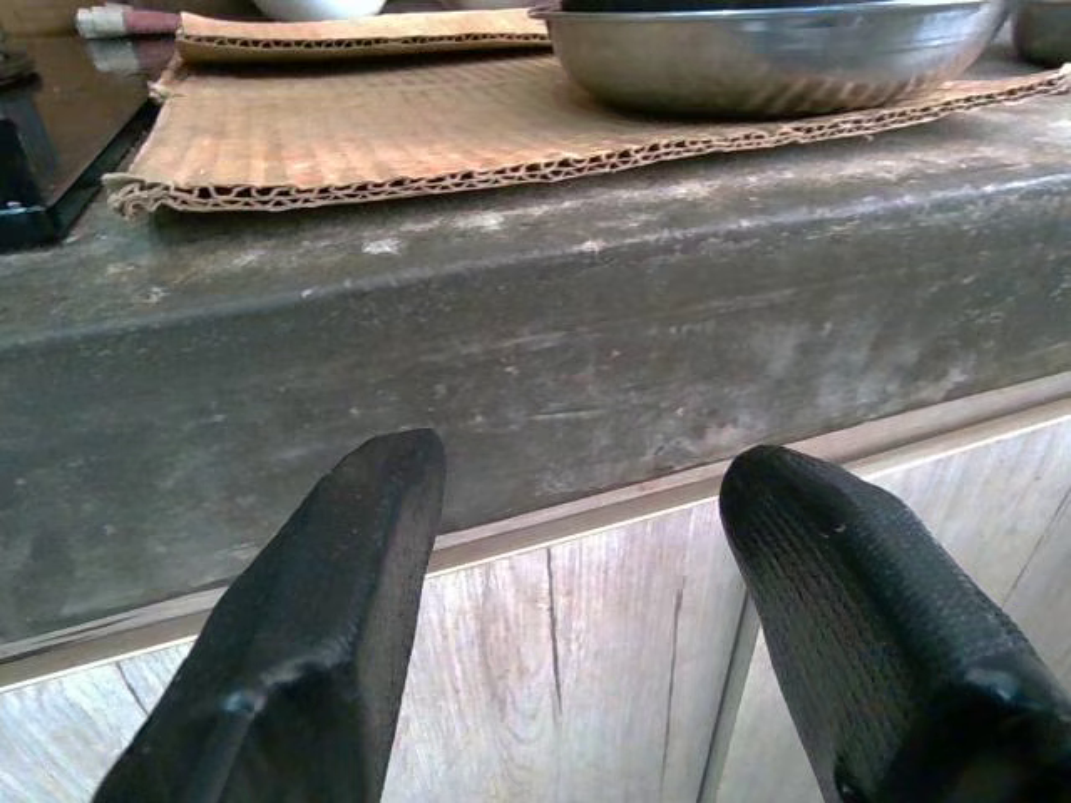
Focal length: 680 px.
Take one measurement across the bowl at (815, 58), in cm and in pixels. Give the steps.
Real size ≈ 12.3 cm
Edges: (562, 65), (977, 55)
Apparent size = √((977 - 562)² + (65 - 55)²) = 415 px
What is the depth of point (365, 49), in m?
0.30
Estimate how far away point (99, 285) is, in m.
0.14
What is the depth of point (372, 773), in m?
0.07
